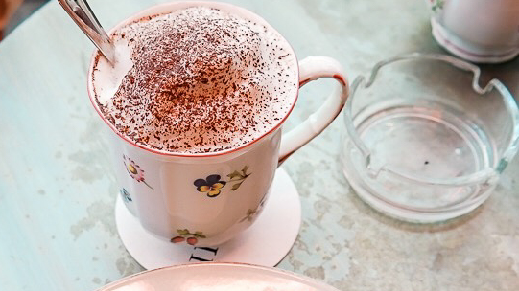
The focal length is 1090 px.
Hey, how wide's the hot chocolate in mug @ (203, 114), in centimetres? approx. 9.0 cm
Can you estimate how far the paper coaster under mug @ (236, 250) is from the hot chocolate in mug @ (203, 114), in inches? approx. 3.8 in
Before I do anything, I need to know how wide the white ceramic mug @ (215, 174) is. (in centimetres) approx. 9.8 cm
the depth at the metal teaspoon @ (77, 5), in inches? approx. 16.7 in
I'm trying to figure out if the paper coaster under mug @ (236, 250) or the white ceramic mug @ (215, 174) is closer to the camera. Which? the white ceramic mug
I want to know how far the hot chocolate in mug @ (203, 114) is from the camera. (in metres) approx. 0.422 m
